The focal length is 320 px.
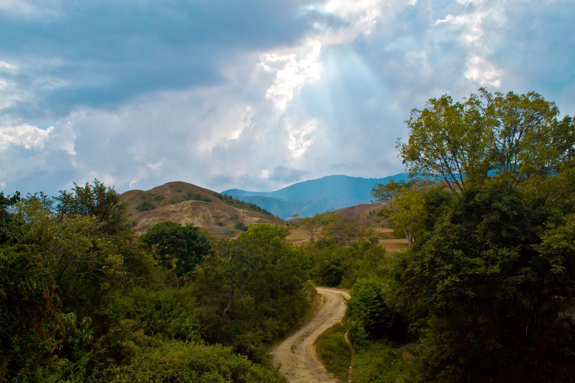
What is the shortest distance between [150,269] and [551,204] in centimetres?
2090

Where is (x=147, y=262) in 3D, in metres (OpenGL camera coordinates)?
(-8.73, -4.40, -19.92)

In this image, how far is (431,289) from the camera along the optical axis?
1177 centimetres

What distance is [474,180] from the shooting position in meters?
16.1

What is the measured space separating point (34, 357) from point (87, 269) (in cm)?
563

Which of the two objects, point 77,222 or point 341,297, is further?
point 341,297

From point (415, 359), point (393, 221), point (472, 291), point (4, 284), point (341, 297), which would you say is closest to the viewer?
point (4, 284)

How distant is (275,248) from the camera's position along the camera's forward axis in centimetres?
2917

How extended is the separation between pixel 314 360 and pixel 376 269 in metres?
13.5

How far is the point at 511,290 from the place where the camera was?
10.3 meters

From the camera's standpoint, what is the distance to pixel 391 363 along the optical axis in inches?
664

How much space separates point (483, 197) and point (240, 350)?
13995 millimetres

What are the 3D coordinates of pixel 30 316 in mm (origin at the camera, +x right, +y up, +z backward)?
(-5572, -2714, -6930)

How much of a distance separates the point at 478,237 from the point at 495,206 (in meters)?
1.27

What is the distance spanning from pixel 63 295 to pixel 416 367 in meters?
14.4

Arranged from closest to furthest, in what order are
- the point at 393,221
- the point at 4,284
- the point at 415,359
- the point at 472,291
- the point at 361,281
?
1. the point at 4,284
2. the point at 472,291
3. the point at 415,359
4. the point at 393,221
5. the point at 361,281

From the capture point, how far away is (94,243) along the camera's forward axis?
44.4 ft

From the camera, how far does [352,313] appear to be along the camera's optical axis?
22.5 meters

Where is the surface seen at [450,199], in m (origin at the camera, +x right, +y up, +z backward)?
(8.15, -0.38, -15.98)

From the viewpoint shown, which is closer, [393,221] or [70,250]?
[70,250]

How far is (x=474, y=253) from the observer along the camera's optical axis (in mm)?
11477

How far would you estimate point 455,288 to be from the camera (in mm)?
10719

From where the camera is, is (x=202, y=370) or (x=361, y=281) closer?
(x=202, y=370)
